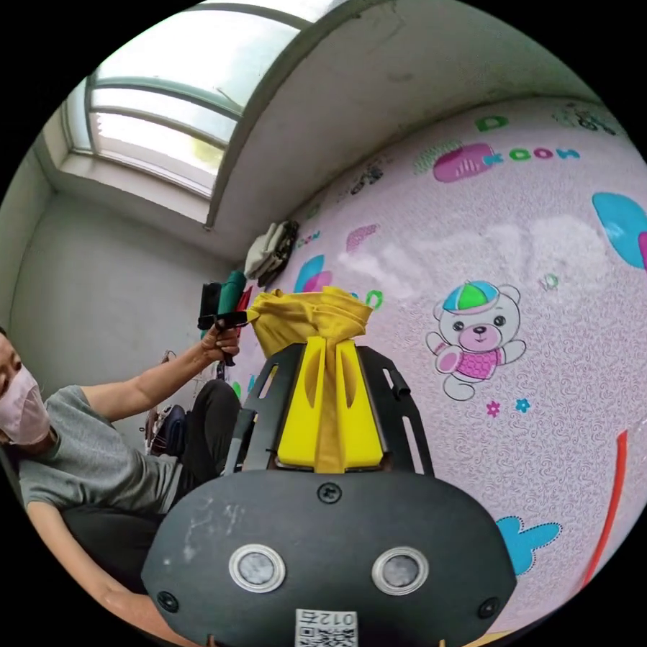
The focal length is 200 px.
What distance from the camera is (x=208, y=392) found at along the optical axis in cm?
58.2

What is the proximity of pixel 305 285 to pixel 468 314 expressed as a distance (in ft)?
1.47

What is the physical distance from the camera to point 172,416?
1038mm

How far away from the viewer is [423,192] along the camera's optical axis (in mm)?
338

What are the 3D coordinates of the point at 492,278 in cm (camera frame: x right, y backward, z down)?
(21.2, -19.8, -6.0)

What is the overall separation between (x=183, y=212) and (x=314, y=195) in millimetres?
1090

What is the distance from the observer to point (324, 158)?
2.173 feet

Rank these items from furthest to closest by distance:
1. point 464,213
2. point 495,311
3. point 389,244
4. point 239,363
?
point 239,363, point 389,244, point 464,213, point 495,311

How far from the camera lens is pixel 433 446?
188 mm

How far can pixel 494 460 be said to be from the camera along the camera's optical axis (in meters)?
0.13

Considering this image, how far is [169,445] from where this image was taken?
942 mm

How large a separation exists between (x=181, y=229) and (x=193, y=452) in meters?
1.76

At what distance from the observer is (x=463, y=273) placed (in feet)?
0.76

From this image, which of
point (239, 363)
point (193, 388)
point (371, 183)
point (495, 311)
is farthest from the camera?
point (193, 388)

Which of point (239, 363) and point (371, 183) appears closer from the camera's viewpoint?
point (371, 183)

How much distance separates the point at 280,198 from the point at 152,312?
5.210 ft

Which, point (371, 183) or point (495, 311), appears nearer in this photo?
point (495, 311)

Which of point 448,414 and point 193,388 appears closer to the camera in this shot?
point 448,414

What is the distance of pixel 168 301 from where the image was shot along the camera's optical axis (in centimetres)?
160.6

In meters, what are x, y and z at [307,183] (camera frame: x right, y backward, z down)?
(-0.078, -0.817, -0.648)

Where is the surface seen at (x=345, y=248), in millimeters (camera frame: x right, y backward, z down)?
(55, -487, -187)

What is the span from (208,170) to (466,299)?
71.60 inches

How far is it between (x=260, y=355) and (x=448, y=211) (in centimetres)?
66.7
